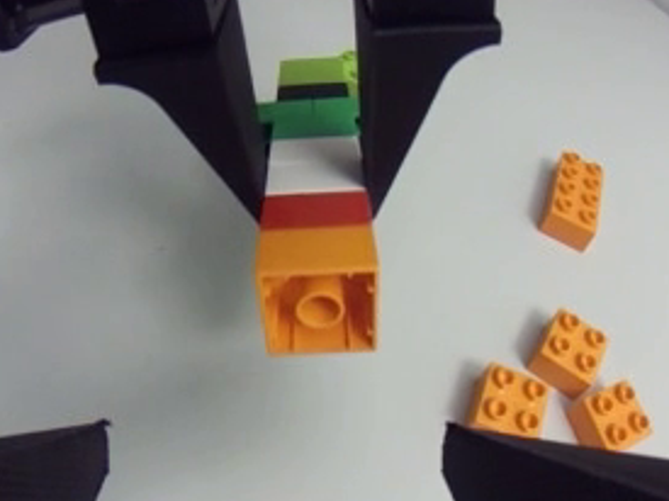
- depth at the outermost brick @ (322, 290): 0.145 m
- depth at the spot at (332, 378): 0.246 m
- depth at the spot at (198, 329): 0.253 m
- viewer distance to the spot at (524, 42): 0.461 m
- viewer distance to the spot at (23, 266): 0.262 m
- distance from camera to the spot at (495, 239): 0.310 m
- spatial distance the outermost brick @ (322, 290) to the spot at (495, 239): 0.191 m
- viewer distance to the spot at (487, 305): 0.281 m
